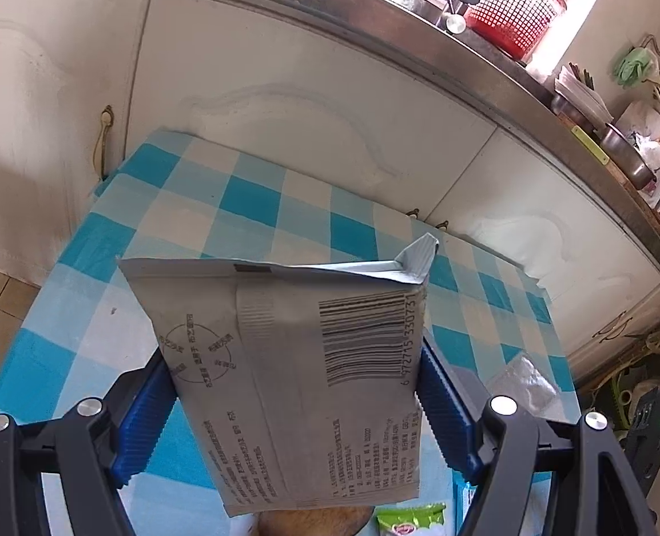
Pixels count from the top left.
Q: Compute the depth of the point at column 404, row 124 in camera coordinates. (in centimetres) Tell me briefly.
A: The point at column 404, row 124 is at a depth of 35.1 centimetres.
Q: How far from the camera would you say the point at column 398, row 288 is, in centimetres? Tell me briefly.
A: The camera is separated from the point at column 398, row 288 by 9.3 centimetres.
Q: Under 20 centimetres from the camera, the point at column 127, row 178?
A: no
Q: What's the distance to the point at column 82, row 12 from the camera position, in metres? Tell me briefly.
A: The point at column 82, row 12 sits 0.215 metres from the camera.
